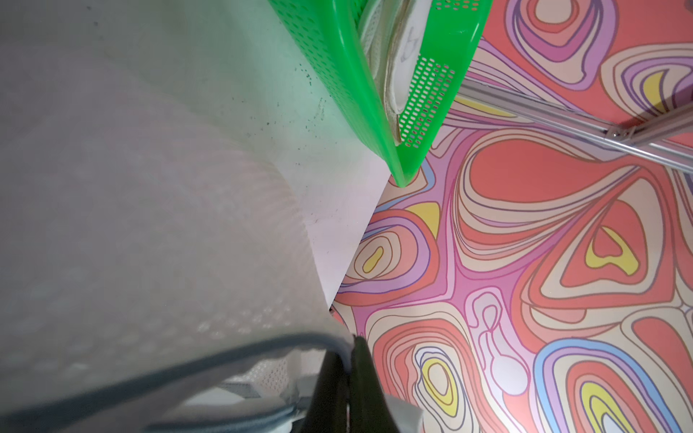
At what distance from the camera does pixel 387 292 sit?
0.73 m

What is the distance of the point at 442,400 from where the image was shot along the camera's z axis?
67.4cm

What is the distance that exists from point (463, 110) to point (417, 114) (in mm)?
356

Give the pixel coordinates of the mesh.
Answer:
[150, 224]

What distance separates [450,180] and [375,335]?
48.7cm

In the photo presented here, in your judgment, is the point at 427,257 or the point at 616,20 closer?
the point at 616,20

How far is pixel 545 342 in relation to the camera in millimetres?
587

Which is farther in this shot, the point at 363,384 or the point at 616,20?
the point at 616,20

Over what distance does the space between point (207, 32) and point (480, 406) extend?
2.875 feet

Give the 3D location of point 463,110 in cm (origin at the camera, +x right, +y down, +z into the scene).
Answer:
(31.8, -26.4, 66.6)

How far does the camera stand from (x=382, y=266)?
29.19 inches

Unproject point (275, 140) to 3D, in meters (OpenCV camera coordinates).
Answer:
(-0.068, -0.064, 0.228)

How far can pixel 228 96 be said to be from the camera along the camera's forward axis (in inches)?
6.66

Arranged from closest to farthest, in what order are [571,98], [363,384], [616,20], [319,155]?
[363,384] → [319,155] → [616,20] → [571,98]

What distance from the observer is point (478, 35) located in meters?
0.36

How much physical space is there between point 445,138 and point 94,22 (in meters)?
0.70

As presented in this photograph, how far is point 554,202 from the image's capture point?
1.930 ft
